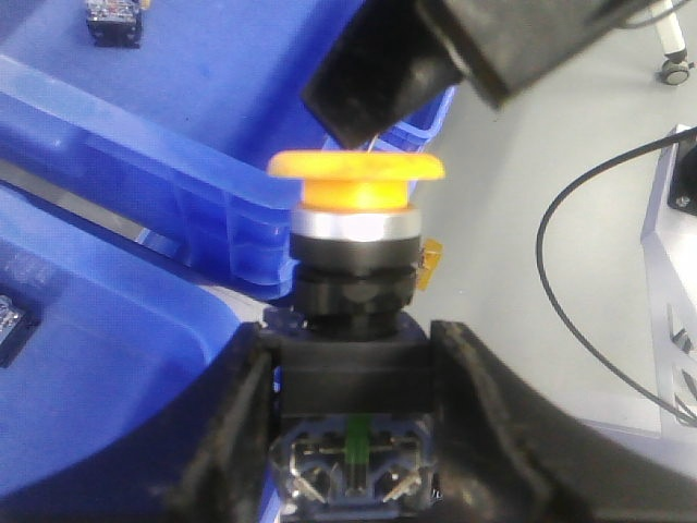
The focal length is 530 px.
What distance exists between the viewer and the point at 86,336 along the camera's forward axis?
1.072 ft

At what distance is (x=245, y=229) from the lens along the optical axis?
0.872ft

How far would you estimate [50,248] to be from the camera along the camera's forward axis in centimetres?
19.1

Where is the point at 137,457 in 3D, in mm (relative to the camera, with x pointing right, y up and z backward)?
(-28, -29, -71)

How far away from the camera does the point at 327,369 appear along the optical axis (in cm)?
11.1

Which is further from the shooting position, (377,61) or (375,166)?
(377,61)

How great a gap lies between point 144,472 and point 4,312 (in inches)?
11.18

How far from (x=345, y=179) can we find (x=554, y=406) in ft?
0.180

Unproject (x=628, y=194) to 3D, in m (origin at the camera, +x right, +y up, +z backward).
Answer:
(0.720, 0.110, -1.387)

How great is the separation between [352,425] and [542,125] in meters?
1.470

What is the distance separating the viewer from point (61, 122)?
22.5 centimetres

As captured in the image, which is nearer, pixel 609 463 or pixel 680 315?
pixel 609 463

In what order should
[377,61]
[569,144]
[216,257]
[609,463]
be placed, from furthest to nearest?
[569,144] > [216,257] > [377,61] > [609,463]

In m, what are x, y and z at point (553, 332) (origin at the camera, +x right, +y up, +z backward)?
(0.457, -0.214, -1.202)

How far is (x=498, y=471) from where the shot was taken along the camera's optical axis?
0.082 m

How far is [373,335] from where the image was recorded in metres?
0.115

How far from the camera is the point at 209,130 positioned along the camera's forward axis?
400 mm

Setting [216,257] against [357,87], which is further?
[216,257]

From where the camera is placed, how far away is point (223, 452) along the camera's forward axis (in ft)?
0.253

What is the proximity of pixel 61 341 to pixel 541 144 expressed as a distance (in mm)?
1326

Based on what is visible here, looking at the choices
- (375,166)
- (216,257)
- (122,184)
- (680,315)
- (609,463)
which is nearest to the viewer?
(609,463)

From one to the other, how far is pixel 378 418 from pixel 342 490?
0.65 inches
